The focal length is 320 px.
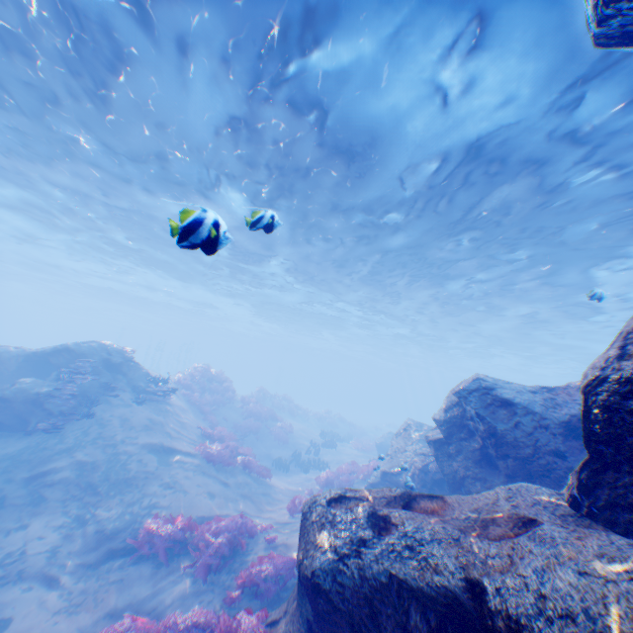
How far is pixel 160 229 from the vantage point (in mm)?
21375

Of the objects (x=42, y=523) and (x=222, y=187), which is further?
(x=222, y=187)

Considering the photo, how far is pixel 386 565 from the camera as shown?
3.57 meters

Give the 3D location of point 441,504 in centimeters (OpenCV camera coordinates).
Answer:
(176, 265, 446)

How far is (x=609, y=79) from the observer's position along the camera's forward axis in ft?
25.5

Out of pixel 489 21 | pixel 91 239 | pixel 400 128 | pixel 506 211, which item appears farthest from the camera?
pixel 91 239

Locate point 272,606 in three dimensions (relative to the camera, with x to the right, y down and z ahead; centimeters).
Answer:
(-92, 608, 663)

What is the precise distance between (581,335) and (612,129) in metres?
27.0

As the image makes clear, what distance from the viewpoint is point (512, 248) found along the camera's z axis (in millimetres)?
16266

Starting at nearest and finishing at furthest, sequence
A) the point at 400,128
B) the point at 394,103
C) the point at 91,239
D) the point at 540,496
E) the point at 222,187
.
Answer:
the point at 540,496 → the point at 394,103 → the point at 400,128 → the point at 222,187 → the point at 91,239

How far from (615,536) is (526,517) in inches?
34.9

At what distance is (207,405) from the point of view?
20906mm

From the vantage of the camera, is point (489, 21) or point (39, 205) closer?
point (489, 21)

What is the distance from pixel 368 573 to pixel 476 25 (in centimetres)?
1055

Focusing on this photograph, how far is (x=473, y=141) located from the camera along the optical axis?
10211 mm

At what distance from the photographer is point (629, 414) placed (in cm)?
273

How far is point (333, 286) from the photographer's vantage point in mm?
27109

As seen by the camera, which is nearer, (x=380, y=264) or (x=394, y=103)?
(x=394, y=103)

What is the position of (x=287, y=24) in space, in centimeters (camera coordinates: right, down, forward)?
(-71, -714, 773)

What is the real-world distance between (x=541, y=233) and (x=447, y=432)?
11223 millimetres

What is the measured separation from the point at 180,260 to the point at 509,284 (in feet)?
82.9

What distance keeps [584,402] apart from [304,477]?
17633mm

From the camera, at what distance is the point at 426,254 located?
18.5m
